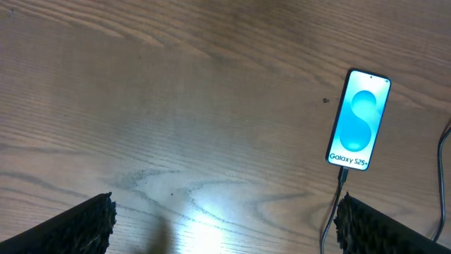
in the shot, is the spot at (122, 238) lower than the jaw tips yes
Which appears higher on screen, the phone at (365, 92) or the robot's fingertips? the phone at (365, 92)
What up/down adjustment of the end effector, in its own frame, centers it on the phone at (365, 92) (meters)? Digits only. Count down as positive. 0.040
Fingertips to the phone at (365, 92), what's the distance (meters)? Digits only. 0.370
